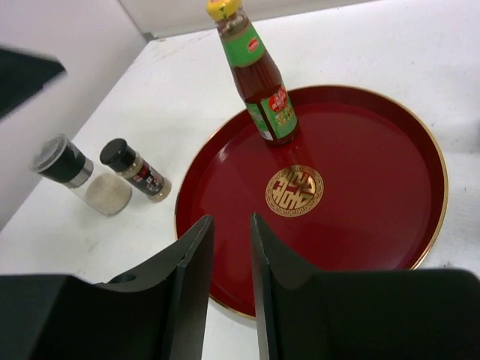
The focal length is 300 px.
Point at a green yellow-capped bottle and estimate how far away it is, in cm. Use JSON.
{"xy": [259, 82], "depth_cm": 31.7}
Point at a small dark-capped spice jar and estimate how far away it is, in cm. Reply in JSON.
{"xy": [135, 171], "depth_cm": 39.1}
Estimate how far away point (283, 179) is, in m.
0.365
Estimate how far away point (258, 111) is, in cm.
34.6
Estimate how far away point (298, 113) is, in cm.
41.4
